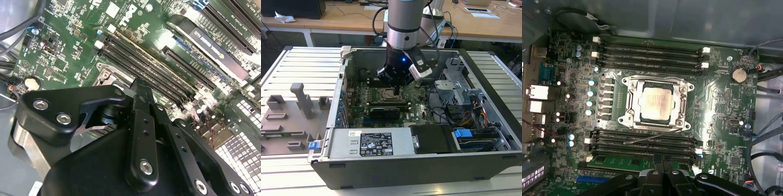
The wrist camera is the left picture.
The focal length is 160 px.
<question>How far apart, point to point, are the lettered strip at pixel (210,45) and the green motherboard at pixel (69,45)? Roughly is fine.</question>
<answer>16cm.</answer>
<question>Who's closer to the camera, the lettered strip at pixel (210,45) or the green motherboard at pixel (69,45)?</question>
<answer>The lettered strip.</answer>
<question>Estimate how far from the lens point (183,54) is. Roughly is fine.</question>
<answer>21cm.</answer>
